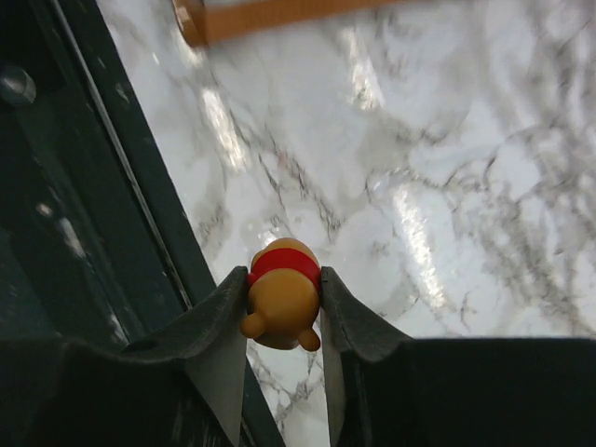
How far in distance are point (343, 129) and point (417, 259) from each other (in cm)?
12.0

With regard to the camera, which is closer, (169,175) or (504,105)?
(504,105)

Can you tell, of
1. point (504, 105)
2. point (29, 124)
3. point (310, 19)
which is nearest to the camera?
point (310, 19)

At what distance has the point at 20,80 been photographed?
0.940 ft

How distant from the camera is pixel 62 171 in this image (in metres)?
0.31

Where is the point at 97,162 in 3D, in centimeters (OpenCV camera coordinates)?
(-17.0, -5.3, 30.3)

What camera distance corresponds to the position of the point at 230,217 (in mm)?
303

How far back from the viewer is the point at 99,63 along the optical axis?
0.939 feet

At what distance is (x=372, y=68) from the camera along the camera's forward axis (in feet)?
0.89

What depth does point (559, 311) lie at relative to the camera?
29.7 centimetres

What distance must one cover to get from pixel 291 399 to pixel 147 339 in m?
0.29

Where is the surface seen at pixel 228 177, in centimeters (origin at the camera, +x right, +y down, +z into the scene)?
(-5.8, -3.9, 29.6)

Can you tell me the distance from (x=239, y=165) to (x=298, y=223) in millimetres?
66

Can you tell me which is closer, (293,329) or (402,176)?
(293,329)

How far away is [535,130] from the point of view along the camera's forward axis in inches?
10.60

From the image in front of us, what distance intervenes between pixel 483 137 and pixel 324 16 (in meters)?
0.15

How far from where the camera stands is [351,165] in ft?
0.94

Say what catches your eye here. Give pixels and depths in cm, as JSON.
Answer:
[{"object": "red shirt", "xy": [283, 260], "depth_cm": 12.4}]
